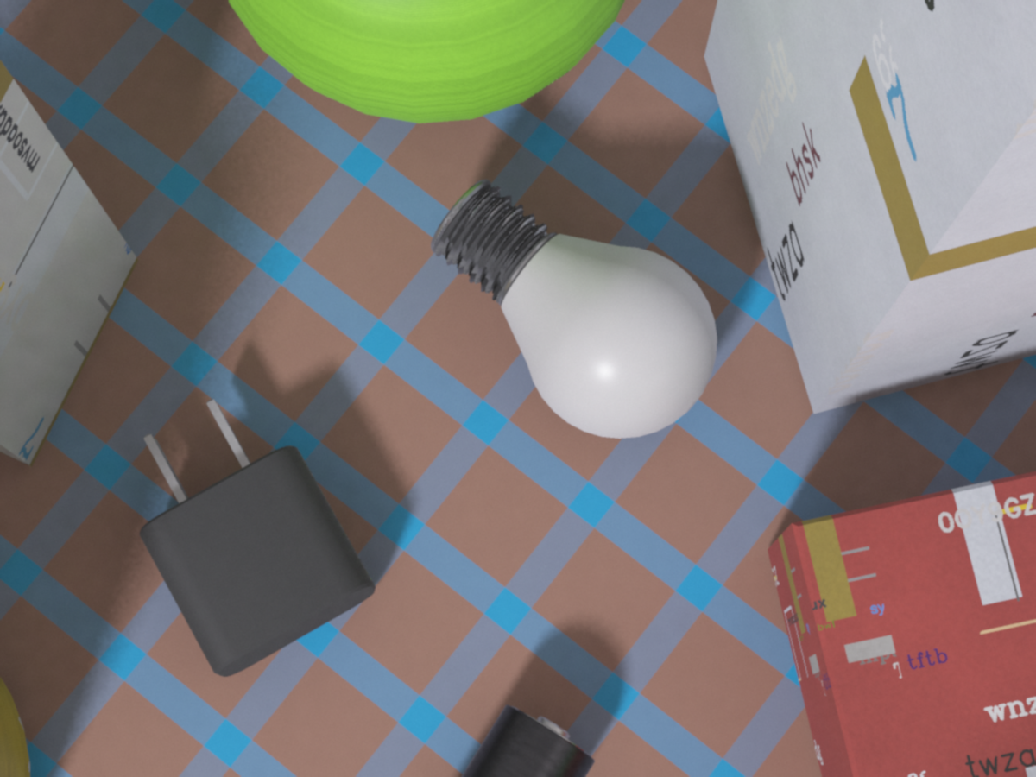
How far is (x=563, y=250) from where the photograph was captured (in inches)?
13.92

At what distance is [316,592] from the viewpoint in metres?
0.349

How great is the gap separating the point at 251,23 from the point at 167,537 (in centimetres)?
9.0

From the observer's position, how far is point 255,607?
1.144 feet

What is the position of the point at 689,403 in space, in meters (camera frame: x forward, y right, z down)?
(0.354, 0.030, 0.003)

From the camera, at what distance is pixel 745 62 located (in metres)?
0.351

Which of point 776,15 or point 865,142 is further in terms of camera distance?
point 776,15

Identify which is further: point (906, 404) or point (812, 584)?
point (906, 404)

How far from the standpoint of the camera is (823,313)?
34.2 centimetres

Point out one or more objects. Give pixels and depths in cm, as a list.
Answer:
- bulb (587,316): 34.4 cm

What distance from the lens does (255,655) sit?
1.165 feet

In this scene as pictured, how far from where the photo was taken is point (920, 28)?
0.245 metres

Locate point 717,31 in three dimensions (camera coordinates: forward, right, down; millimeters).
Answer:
(368, 36, -65)

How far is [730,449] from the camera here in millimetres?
373

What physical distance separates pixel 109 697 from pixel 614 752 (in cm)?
9.1

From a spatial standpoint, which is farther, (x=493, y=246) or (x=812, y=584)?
(x=493, y=246)

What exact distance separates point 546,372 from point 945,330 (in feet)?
0.225

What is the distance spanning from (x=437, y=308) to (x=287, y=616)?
0.067m
